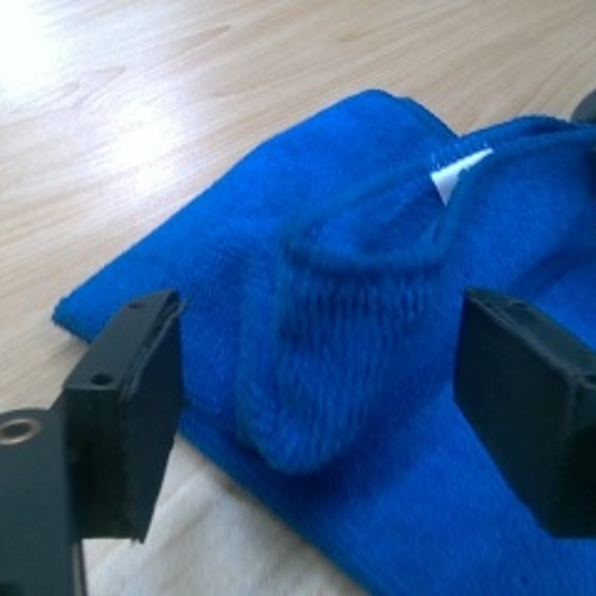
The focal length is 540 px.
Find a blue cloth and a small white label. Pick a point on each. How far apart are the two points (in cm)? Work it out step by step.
Blue cloth: pixel (319, 259), depth ~ 9.1 cm
Small white label: pixel (443, 177), depth ~ 13.0 cm
Difference across the image ~ 4.1 cm
Depth difference = 13.0 - 9.1 = 3.9 cm
Total distance = sqrt(difference across the image**2 + depth difference**2) = sqrt(4.1**2 + 3.9**2) = 5.7 cm
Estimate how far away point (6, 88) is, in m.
0.250
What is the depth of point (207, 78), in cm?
26.4
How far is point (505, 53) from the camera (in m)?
0.299
